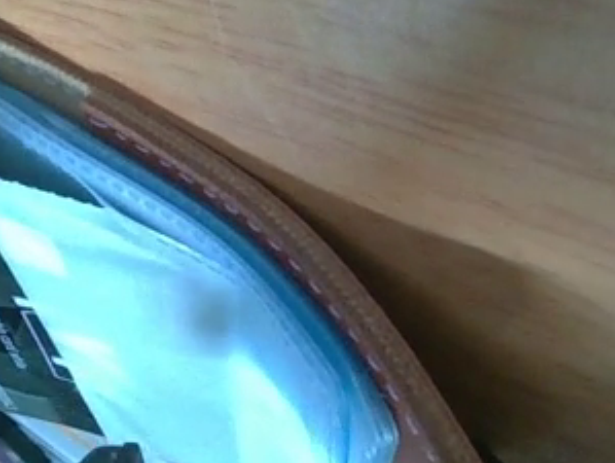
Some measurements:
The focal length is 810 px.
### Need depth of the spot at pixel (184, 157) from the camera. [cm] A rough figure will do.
Around 8 centimetres.

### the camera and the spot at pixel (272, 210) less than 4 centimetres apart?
nope

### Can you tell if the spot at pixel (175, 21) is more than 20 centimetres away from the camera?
nope

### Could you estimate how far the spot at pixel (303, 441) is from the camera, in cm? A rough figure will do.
Somewhere near 9 centimetres.

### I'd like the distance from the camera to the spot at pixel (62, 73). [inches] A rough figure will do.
It's 3 inches away.

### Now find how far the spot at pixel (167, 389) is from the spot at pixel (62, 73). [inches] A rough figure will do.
That's roughly 2 inches.

